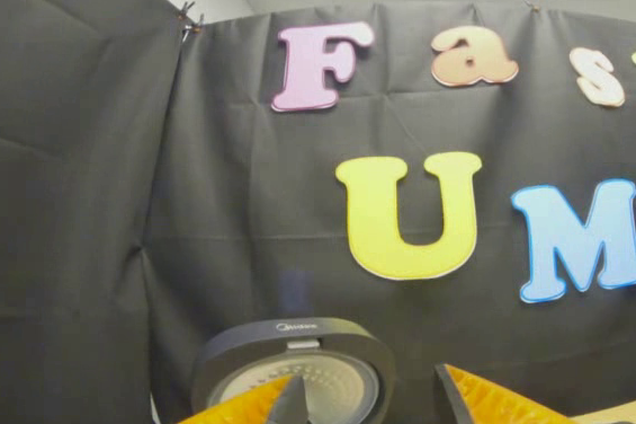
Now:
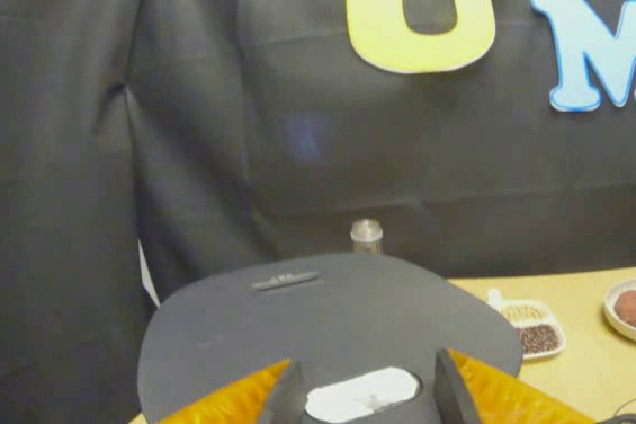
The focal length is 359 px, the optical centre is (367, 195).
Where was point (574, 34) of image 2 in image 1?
[547, 230]
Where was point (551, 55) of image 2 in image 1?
[524, 252]
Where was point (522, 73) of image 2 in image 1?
[498, 271]
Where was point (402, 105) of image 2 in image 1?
[391, 304]
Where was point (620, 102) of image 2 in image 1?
[584, 287]
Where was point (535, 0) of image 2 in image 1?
[515, 198]
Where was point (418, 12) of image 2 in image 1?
[410, 220]
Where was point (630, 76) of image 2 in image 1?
[596, 261]
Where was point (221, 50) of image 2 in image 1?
[233, 235]
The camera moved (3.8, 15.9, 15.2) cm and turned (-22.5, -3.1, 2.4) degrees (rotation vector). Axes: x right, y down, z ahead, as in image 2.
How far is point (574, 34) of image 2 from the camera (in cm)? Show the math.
Same point in image 1: (547, 230)
Lens distortion: too large to triangulate
Depth by eye: about 62.1 cm
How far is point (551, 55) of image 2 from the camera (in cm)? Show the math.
Same point in image 1: (524, 252)
Lens distortion: too large to triangulate
Depth by eye: about 64.0 cm
